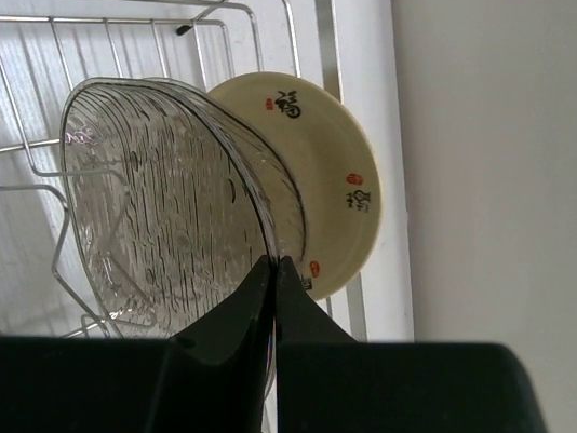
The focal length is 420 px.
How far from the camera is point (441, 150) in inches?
21.24

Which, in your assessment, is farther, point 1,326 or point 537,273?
point 537,273

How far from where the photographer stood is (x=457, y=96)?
504 mm

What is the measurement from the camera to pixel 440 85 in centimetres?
51.4

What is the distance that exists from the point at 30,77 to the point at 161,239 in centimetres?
14.1

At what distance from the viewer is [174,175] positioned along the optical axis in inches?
6.84

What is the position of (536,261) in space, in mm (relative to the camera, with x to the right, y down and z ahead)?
(299, 55, 502)

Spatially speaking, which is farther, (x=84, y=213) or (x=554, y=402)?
(x=554, y=402)

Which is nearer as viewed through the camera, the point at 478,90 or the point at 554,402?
the point at 478,90

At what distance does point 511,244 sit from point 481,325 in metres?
0.13

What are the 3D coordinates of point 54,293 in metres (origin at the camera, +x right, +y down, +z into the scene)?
(-0.144, 0.047, 0.260)

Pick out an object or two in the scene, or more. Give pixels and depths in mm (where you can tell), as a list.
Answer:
- translucent smoky-grey plate (164,224): 181 mm
- chrome wire dish rack (320,8)
- matte tan plate (331,184): 265 mm

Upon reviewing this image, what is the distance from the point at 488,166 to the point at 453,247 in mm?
123

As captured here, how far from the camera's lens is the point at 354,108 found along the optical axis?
0.47 m

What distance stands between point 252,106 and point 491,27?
338 mm

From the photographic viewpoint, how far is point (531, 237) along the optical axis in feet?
1.63

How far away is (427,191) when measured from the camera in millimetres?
570

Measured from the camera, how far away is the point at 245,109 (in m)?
0.27
